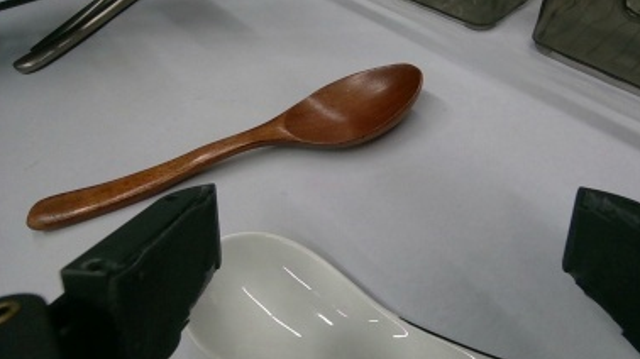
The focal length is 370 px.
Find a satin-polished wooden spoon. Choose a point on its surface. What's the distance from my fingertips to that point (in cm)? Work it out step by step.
Where the fingertips would meet: at (382, 190), depth ≈ 11.2 cm
Satin-polished wooden spoon: at (349, 112), depth ≈ 16.3 cm
Ahead = object depth − fingertip depth = 16.3 − 11.2 = 5.1 cm
Right of the fingertips ≈ -1.1 cm
Down from the fingertips ≈ -3.2 cm
Straight-line distance = √(ahead² + right² + down²) = √(5.1² + (-1.1)² + (-3.2)²) = 6.1 cm
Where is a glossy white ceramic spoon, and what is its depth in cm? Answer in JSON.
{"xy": [285, 317], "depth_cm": 12.3}
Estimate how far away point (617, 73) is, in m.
0.17
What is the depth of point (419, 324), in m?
0.12
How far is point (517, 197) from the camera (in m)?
0.14
